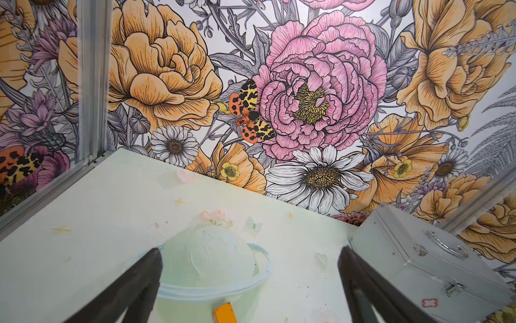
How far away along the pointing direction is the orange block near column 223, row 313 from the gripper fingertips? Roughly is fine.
9 centimetres
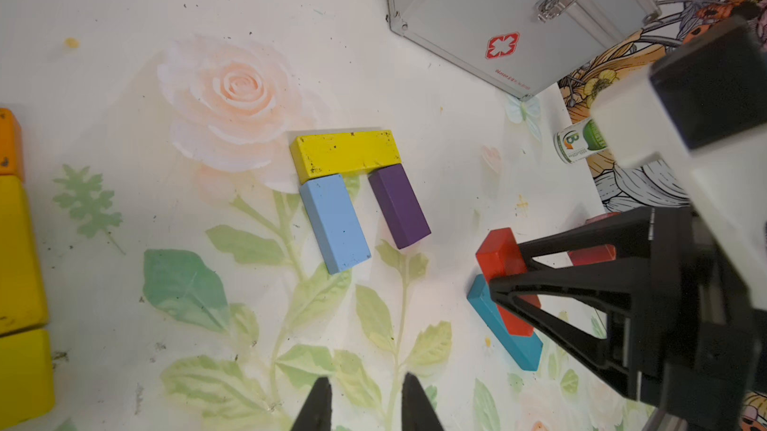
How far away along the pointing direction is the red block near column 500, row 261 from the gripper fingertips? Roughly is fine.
11 centimetres
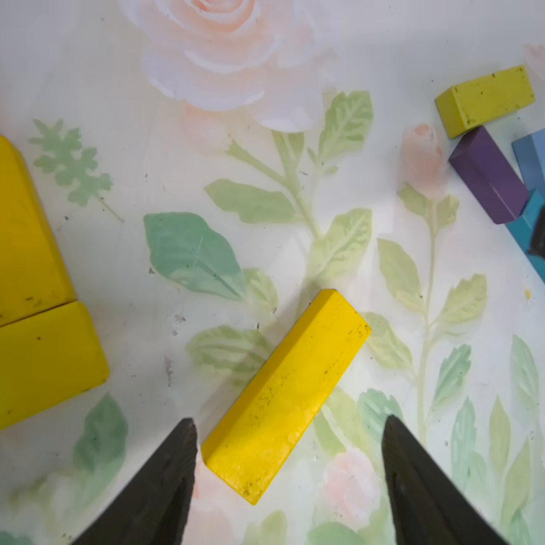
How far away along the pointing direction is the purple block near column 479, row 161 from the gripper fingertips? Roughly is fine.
15 centimetres
